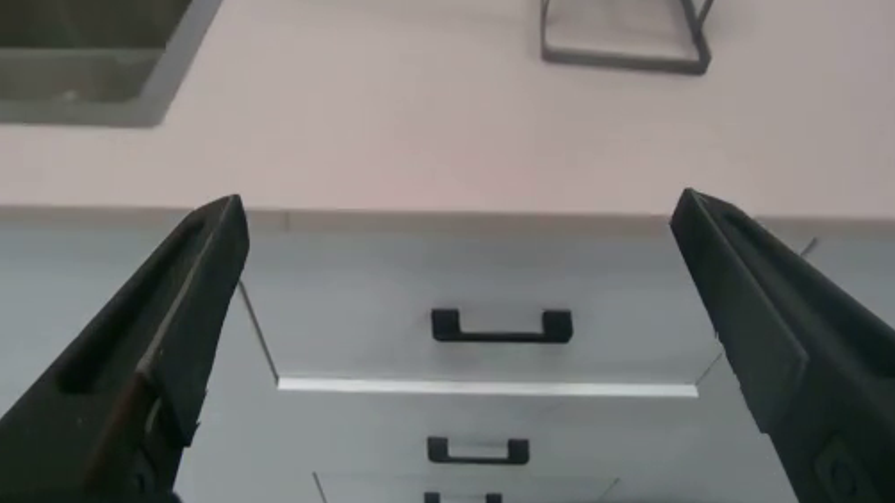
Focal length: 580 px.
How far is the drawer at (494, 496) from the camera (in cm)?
78.4
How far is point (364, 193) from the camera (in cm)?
32.2
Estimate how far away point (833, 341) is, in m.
0.085
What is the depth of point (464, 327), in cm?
43.2
